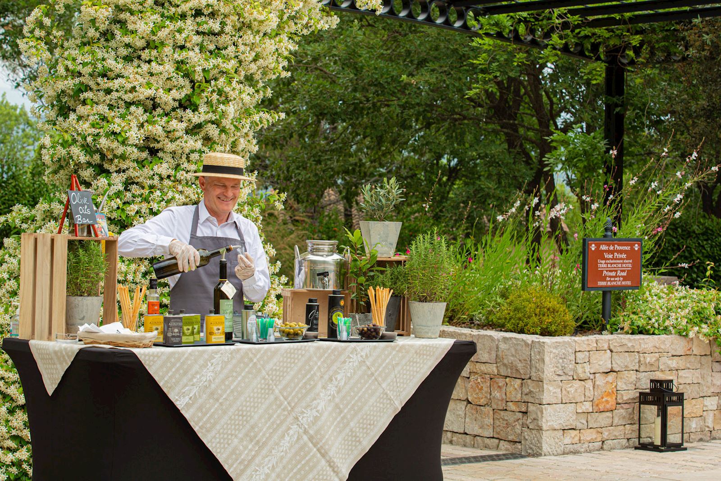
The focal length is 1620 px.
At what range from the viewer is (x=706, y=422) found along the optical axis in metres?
13.4

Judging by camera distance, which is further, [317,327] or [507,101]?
[507,101]

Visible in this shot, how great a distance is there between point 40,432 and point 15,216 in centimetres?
424

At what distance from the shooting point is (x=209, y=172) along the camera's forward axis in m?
8.61

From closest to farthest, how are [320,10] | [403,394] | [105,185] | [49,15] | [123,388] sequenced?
[123,388] < [403,394] < [105,185] < [320,10] < [49,15]

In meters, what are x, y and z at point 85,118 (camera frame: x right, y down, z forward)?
(-1.92, -0.85, 11.28)

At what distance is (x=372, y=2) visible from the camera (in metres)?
14.1

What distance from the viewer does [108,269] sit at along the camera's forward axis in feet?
26.8

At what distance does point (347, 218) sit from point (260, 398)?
22066mm

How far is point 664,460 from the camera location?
11.7 m

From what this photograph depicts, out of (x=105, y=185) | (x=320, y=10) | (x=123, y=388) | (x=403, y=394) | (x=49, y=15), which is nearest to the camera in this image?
(x=123, y=388)

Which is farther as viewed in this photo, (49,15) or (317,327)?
(49,15)

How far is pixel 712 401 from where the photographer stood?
44.2ft

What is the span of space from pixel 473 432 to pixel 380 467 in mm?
4589

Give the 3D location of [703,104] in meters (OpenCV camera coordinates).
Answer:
(4.08, -1.62, 19.25)

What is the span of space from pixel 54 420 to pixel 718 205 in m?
16.1

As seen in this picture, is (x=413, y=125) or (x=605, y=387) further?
(x=413, y=125)

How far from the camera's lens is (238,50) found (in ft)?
39.7

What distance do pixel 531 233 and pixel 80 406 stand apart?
7.62m

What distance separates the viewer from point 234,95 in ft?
39.5

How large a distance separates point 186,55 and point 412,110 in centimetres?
1288

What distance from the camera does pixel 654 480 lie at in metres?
10.4

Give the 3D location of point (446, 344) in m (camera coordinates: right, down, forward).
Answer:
(0.44, 0.53, 8.27)
